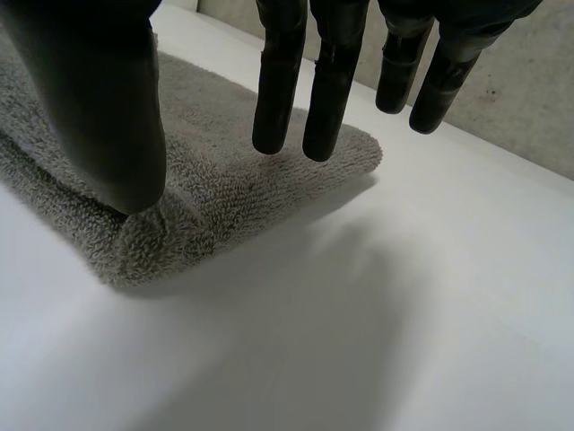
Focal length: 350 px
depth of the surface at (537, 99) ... 57.5 cm.
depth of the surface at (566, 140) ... 56.7 cm.
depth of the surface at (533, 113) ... 58.4 cm.
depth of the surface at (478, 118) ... 63.3 cm.
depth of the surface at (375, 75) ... 72.5 cm.
